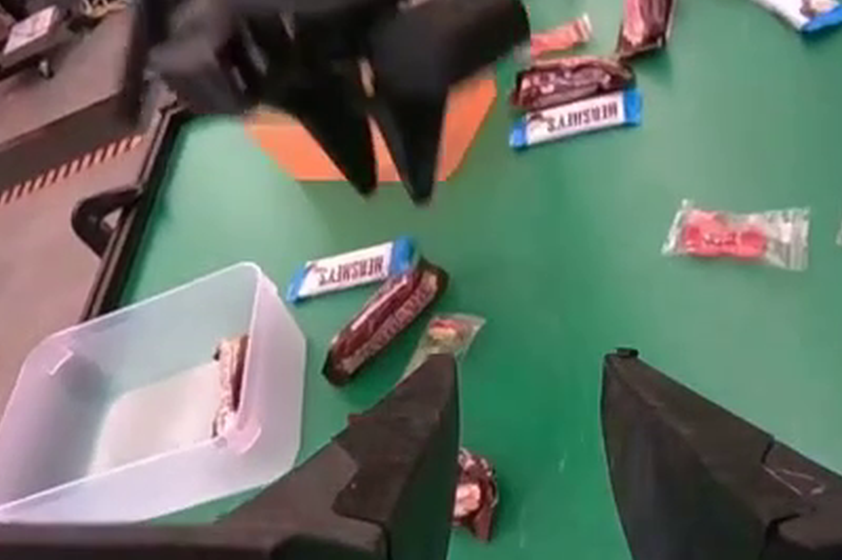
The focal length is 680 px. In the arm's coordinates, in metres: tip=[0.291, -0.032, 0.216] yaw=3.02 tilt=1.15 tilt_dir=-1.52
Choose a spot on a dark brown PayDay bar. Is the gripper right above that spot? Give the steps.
Dark brown PayDay bar: pixel (405, 297)
Where the gripper would land: below the image
Gap right in the image ≈ -0.125 m
Gap up in the image ≈ 0.210 m
Image right, in the arm's axes = (cos(yaw), sin(yaw)) = (cos(3.02), sin(3.02)) = (-0.993, 0.121)
Image up, in the arm's axes = (-sin(yaw), cos(yaw)) = (-0.121, -0.993)
Move = gap right * image right + gap up * image up = -0.125 * (-0.993, 0.121) + 0.210 * (-0.121, -0.993) = (0.099, -0.224) m
Target = tip + move = (0.291, -0.032) + (0.099, -0.224) = (0.390, -0.256) m
Length of the move = sqrt(0.099^2 + (-0.224)^2) = 0.245 m
Lined up (within 0.02 m)? 0.245 >= 0.02, so no
